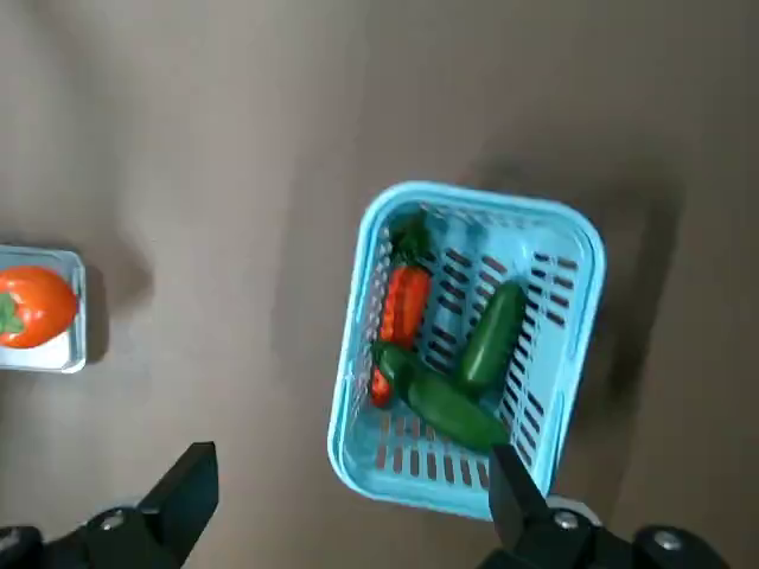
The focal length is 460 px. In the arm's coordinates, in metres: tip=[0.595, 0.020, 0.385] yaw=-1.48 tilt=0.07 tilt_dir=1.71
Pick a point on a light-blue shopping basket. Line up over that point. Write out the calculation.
Light-blue shopping basket: at (356, 343)
Going straight down, the gripper lands at: (395, 299)
Offset right in the picture ≈ -0.030 m
Offset up in the picture ≈ -0.023 m
Picture right, in the arm's axes = (cos(yaw), sin(yaw)) = (cos(-1.48), sin(-1.48)) = (0.091, -0.996)
Picture up, in the arm's axes = (-sin(yaw), cos(yaw)) = (0.996, 0.091)
Move = offset right · picture right + offset up · picture up = -0.030 · (0.091, -0.996) + (-0.023) · (0.996, 0.091) = (-0.026, 0.028) m
Target = tip + move = (0.595, 0.020) + (-0.026, 0.028) = (0.569, 0.048) m
Length of the move = √((-0.026)² + 0.028²) = 0.038 m
Lined up already (within 0.02 m)? 0.038 ≥ 0.02, so no
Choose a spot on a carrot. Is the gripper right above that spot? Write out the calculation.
Carrot: at (402, 311)
Going straight down, the gripper lands at: (395, 299)
Offset right in the picture ≈ 0.007 m
Offset up in the picture ≈ -0.013 m
Picture right, in the arm's axes = (cos(yaw), sin(yaw)) = (cos(-1.48), sin(-1.48)) = (0.091, -0.996)
Picture up, in the arm's axes = (-sin(yaw), cos(yaw)) = (0.996, 0.091)
Move = offset right · picture right + offset up · picture up = 0.007 · (0.091, -0.996) + (-0.013) · (0.996, 0.091) = (-0.012, -0.008) m
Target = tip + move = (0.595, 0.020) + (-0.012, -0.008) = (0.583, 0.012) m
Length of the move = √((-0.012)² + (-0.008)²) = 0.014 m
Lined up (within 0.02 m)? 0.014 < 0.02, so yes
